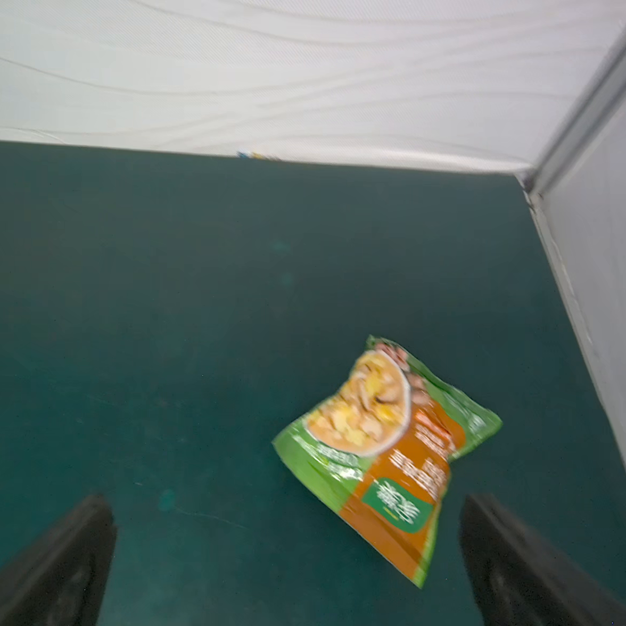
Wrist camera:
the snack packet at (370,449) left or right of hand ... right
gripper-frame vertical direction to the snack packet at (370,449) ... down
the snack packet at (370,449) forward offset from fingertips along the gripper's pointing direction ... 0.154 m
